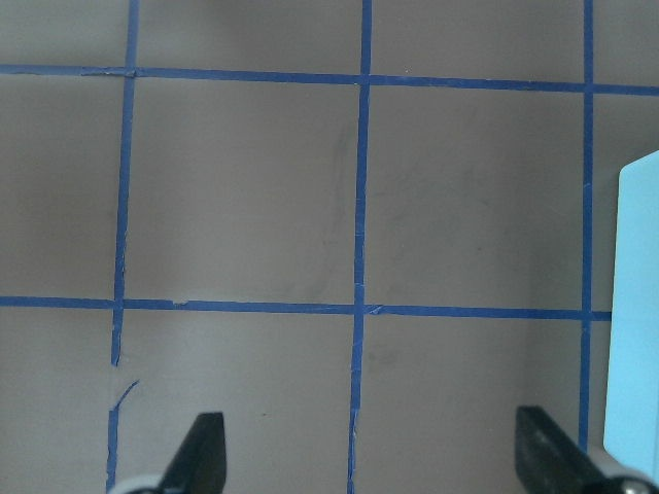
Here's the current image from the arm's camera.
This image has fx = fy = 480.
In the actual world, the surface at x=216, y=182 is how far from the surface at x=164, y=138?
Roughly 70 millimeters.
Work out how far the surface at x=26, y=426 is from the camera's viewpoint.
Roughly 480 millimeters.
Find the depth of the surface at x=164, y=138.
Roughly 489 millimeters.
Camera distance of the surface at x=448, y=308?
Roughly 494 millimeters.
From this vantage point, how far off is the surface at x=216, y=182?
Roughly 490 millimeters.
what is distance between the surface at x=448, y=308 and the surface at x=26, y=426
Roughly 447 millimeters.
